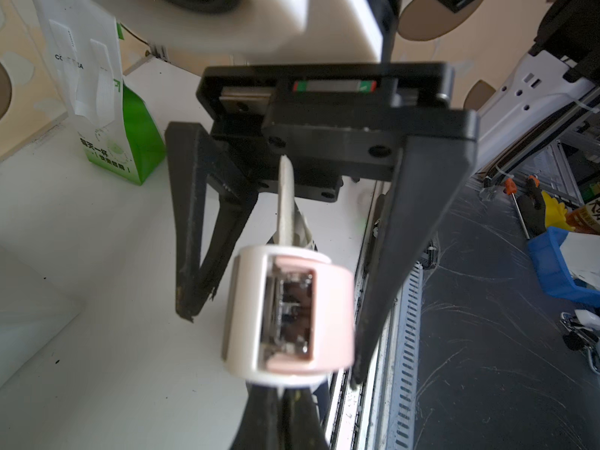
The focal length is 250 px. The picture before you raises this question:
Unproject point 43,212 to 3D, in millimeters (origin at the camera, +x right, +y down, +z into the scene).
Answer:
(-452, -20, 406)

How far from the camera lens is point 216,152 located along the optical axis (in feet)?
0.38

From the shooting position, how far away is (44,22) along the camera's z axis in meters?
0.32

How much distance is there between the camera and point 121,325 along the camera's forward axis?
35.3cm

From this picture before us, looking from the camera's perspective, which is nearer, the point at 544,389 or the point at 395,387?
the point at 395,387

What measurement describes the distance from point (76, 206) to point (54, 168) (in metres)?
0.11

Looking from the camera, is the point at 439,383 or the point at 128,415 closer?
the point at 128,415

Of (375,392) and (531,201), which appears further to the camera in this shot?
(531,201)

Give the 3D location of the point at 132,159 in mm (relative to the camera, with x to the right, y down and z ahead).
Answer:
(-300, -109, 426)

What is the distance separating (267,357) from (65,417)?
0.40 metres

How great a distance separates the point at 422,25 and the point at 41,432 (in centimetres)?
87.4

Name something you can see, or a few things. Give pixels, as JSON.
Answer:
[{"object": "thin pale sheet", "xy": [286, 203]}, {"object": "pink-and-white stapler", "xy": [288, 315]}]

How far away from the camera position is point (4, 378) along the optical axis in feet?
0.96

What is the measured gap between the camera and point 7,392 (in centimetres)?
28.8

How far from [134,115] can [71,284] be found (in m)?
0.27

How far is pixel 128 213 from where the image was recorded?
1.446 ft

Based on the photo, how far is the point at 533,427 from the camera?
42.0cm

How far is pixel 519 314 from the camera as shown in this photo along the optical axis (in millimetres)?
520
